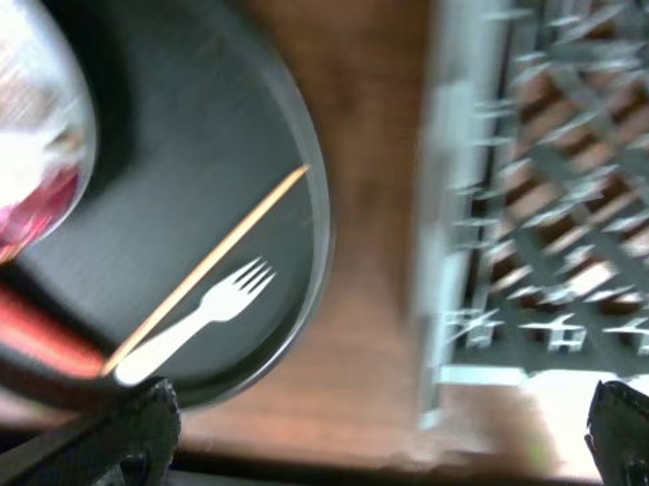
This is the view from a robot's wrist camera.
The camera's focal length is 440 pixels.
**Question:** If we only count the gripper's forward direction, how far is the round black tray seen at x=208, y=134 from the fingertips?
Options: 20.7 cm | 40.3 cm
**Answer:** 20.7 cm

**Question:** left or right of the gripper, the round black tray seen at x=208, y=134?
Options: left | right
**Answer:** left

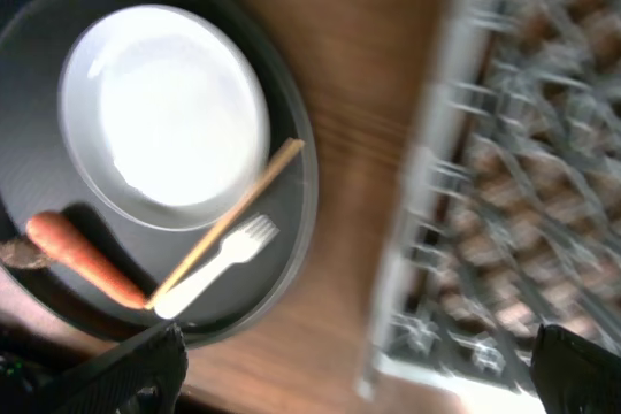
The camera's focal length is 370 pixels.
**Question:** If we only count the gripper's forward direction, how far is the round tray seen at x=39, y=183 from the fingertips?
Options: 9.9 cm | 16.4 cm | 27.4 cm | 5.9 cm
**Answer:** 27.4 cm

**Question:** left or right of the gripper, the fork seen at x=244, y=242?
Options: right | left
**Answer:** left

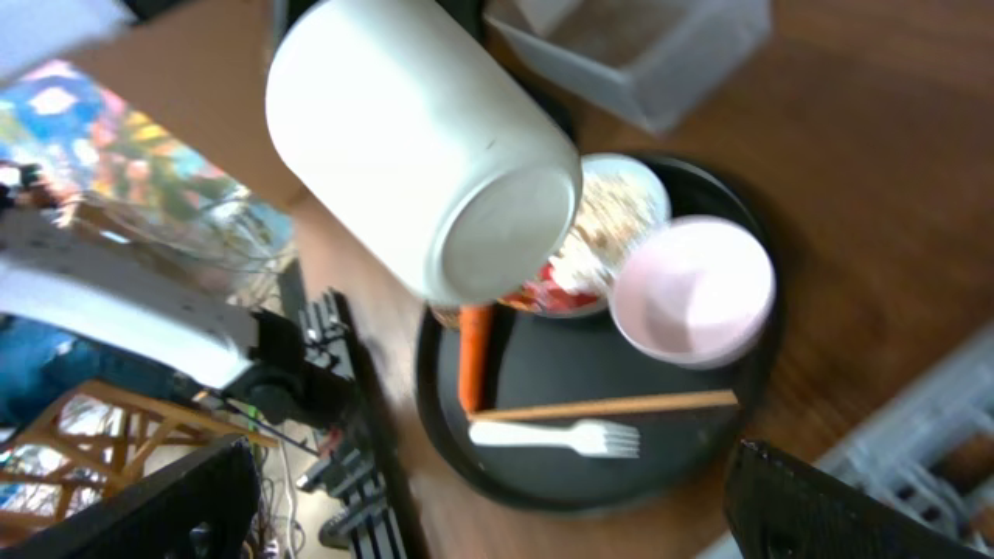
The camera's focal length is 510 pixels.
**Question:** If we only count the gripper's forward direction, how far is the round black tray seen at x=561, y=362 from the fingertips?
Options: 67.1 cm | 32.1 cm
**Answer:** 32.1 cm

**Question:** left or right of the gripper, the round black tray seen at x=561, y=362?
Options: right | left
**Answer:** right

